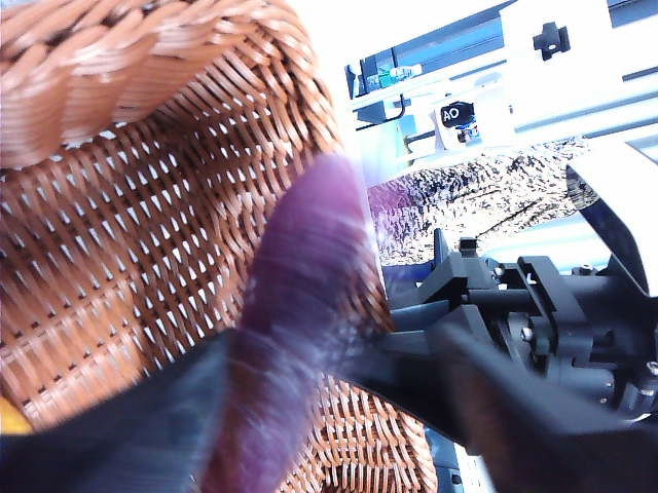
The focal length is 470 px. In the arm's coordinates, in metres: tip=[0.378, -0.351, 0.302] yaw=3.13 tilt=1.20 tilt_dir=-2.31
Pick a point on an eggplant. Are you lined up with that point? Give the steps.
Eggplant: at (297, 309)
Going straight down, the gripper lands at: (59, 378)
Offset right in the picture ≈ 0.000 m
Offset up in the picture ≈ 0.012 m
Picture right, in the arm's axes = (cos(yaw), sin(yaw)) = (cos(3.13), sin(3.13)) = (-1.000, 0.012)
Picture up, in the arm's axes = (-sin(yaw), cos(yaw)) = (-0.012, -1.000)
Move = offset right × picture right + offset up × picture up = 0.000 × (-1.000, 0.012) + 0.012 × (-0.012, -1.000) = (0.000, -0.012) m
Goal = tip + move = (0.378, -0.351) + (0.000, -0.012) = (0.378, -0.363) m
Distance to move = √(0.000² + (-0.012)²) = 0.012 m
Lined up (within 0.02 m)? 0.012 < 0.02, so yes
